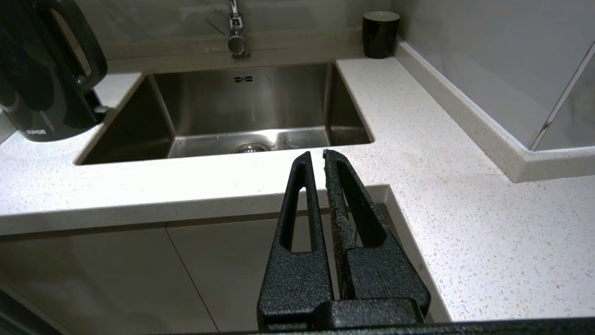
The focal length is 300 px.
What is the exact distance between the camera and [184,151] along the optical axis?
87.0 centimetres

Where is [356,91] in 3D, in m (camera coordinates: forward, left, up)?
(0.658, -0.129, 0.171)

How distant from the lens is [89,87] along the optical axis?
531 mm

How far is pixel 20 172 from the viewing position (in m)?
0.475

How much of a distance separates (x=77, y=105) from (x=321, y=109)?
0.601 metres

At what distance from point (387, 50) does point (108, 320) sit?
928 mm

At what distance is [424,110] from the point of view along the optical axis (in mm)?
590

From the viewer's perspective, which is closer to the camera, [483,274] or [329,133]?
[483,274]

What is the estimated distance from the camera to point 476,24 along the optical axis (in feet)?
1.633

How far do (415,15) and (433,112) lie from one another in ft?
0.924

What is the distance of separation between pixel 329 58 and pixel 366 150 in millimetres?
418

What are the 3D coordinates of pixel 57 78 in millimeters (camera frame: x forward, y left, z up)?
(500, 405, 153)

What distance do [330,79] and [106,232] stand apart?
0.645 meters

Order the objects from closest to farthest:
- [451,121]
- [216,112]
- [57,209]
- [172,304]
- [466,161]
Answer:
1. [57,209]
2. [466,161]
3. [451,121]
4. [172,304]
5. [216,112]

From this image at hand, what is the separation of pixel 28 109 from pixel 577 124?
83.6 cm

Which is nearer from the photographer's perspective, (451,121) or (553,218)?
(553,218)

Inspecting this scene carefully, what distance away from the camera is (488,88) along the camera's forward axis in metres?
0.486

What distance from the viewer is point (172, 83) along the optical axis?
81.8 cm

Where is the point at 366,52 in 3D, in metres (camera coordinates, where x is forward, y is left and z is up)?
(0.806, -0.183, 0.315)

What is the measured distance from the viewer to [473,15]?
1.651 ft

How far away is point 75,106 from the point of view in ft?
1.753

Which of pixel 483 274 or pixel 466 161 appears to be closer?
pixel 483 274

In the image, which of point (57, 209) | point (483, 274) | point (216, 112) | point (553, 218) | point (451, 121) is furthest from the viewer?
point (216, 112)
